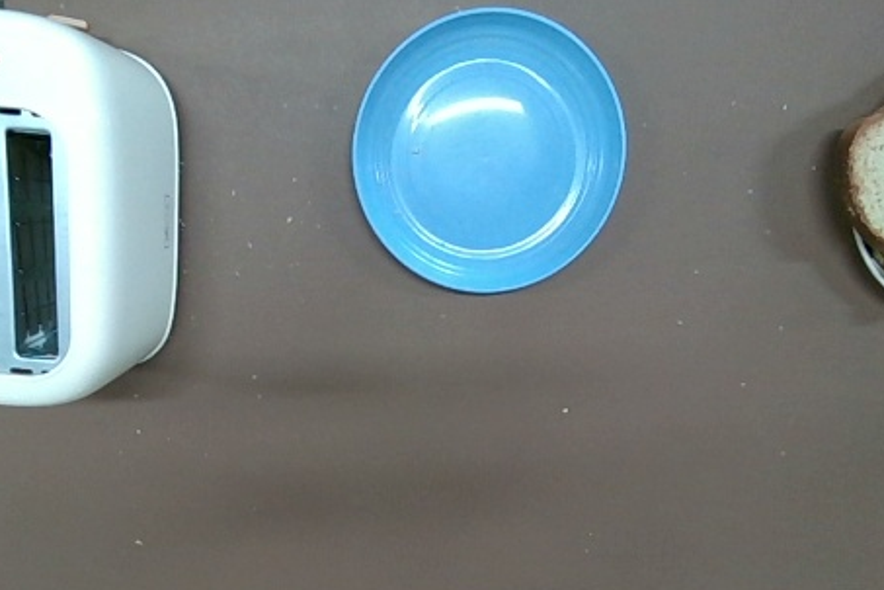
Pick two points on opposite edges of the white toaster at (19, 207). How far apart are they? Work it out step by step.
Actual size ≈ 21.7 cm
Edge pixels: (15, 403), (23, 13)
Size in the image = √((23 − 15)² + (403 − 13)²) = 390 px
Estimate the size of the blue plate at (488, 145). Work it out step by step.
Actual size ≈ 19.8 cm
Edge pixels: (489, 8), (489, 292)
Size in the image = 292 − 8 = 284 px
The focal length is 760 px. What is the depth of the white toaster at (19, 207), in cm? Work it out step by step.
Depth = focal length × actual size / size in the image = 760 × 21.7 / 390 = 42.3 cm
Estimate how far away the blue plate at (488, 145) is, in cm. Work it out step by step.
Depth = focal length × actual size / size in the image = 760 × 19.8 / 284 = 53.0 cm
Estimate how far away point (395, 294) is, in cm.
59.9
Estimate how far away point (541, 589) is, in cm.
67.0
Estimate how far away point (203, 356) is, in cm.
61.1
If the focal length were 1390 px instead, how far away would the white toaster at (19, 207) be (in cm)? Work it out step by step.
Depth = focal length × actual size / size in the image = 1390 × 21.7 / 390 = 77.3 cm
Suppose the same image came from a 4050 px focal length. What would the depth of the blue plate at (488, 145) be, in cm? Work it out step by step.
Depth = focal length × actual size / size in the image = 4050 × 19.8 / 284 = 282.4 cm
